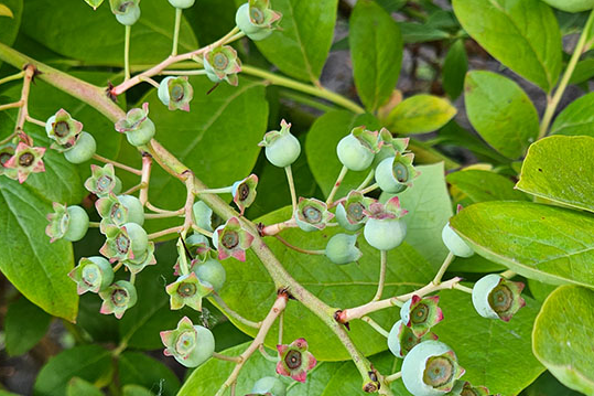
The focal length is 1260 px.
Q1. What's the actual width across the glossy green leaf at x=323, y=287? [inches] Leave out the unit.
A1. 1.0

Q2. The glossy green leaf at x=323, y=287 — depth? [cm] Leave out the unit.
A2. 24.3

